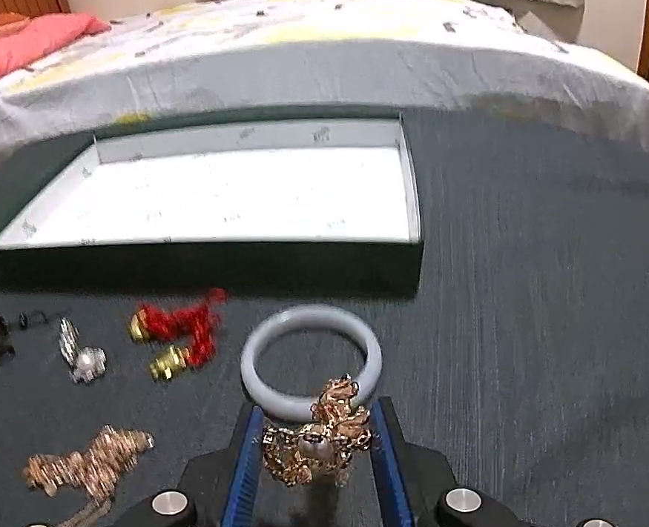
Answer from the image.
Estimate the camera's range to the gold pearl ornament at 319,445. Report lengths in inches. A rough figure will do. about 5 inches
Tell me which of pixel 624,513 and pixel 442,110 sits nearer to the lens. pixel 624,513
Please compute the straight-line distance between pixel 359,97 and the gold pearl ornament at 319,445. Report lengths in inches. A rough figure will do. about 22 inches
